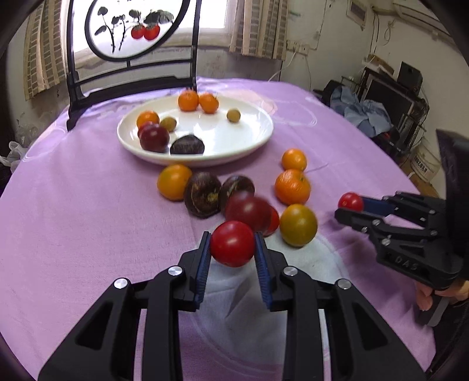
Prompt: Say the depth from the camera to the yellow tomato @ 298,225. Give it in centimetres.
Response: 15.0

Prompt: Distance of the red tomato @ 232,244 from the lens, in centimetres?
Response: 10.4

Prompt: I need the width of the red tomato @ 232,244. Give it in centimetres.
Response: 2.7

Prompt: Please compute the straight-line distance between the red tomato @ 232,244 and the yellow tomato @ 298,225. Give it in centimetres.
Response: 7.4

